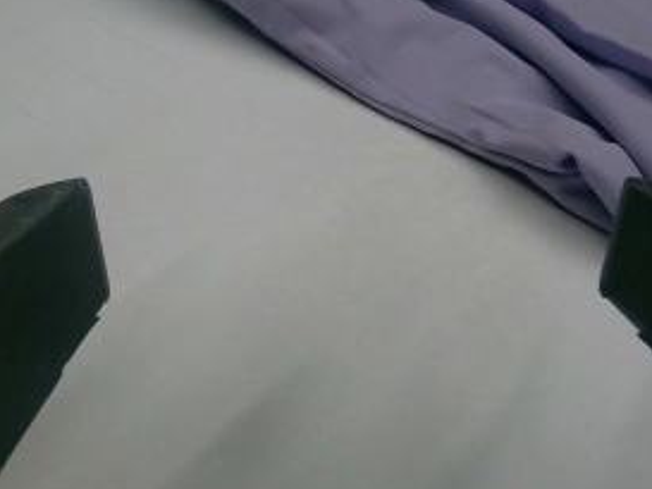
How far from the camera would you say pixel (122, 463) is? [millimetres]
113
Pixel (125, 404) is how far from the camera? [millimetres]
121
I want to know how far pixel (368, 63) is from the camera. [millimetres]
223
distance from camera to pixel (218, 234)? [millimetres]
157
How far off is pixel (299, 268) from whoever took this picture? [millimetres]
150
